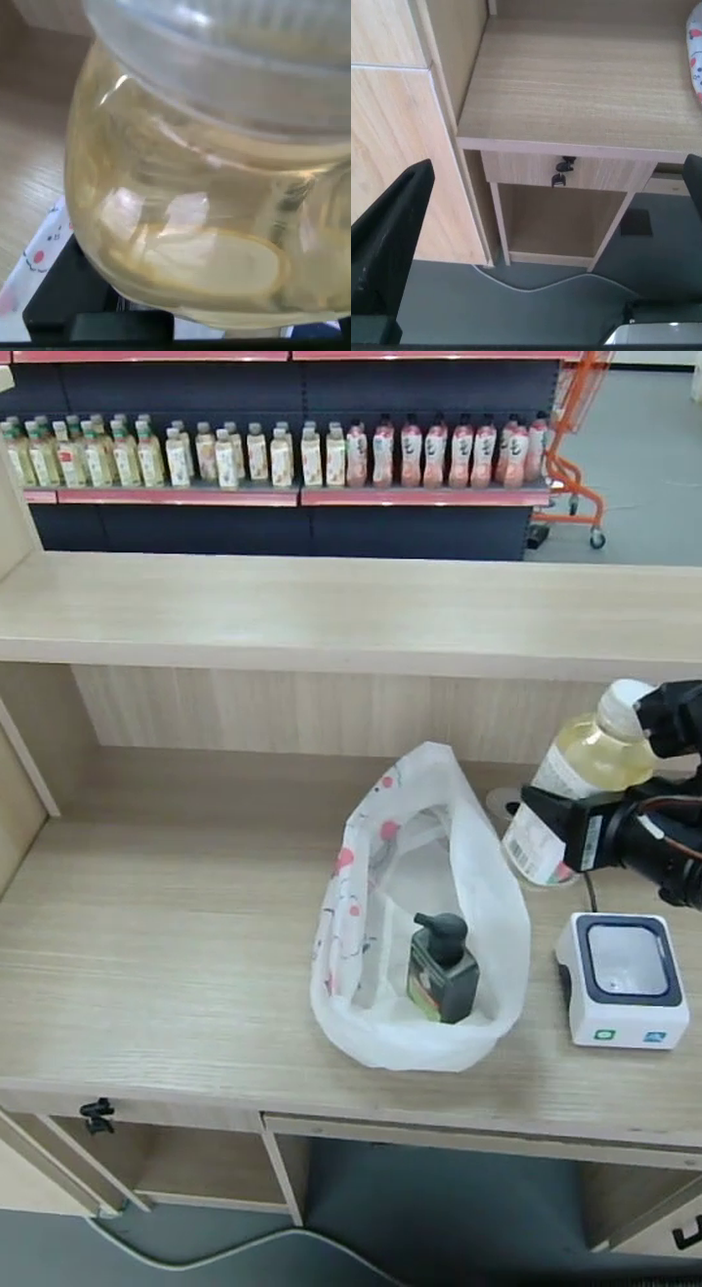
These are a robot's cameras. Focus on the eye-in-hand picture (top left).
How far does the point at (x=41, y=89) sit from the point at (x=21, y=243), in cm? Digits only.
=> 27.2
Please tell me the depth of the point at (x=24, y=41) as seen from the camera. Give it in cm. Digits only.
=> 60.3
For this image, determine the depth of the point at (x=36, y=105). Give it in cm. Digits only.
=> 51.1
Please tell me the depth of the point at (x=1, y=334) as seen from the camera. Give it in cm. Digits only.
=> 27.4
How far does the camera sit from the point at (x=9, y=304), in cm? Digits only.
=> 27.7
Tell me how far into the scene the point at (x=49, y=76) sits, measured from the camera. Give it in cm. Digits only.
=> 55.0
